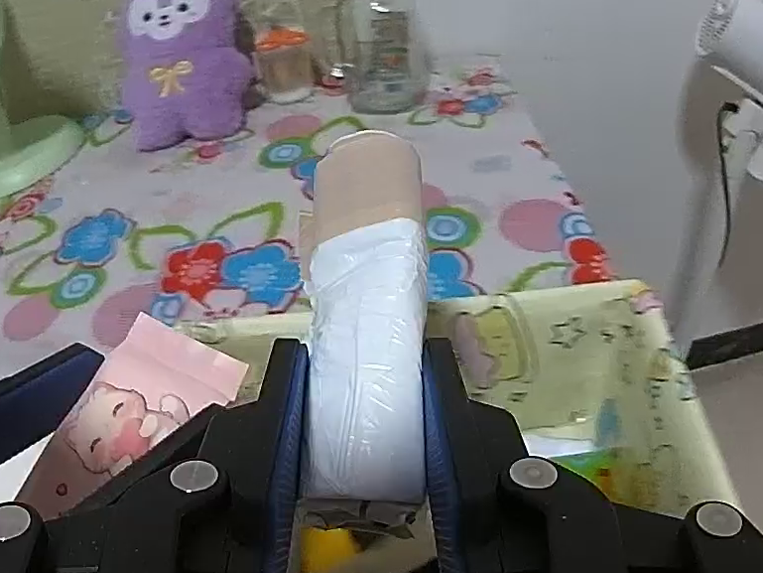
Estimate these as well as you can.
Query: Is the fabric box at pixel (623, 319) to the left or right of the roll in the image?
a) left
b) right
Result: b) right
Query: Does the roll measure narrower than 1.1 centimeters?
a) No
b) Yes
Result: a) No
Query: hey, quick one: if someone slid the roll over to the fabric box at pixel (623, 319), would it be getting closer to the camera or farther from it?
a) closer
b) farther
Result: b) farther
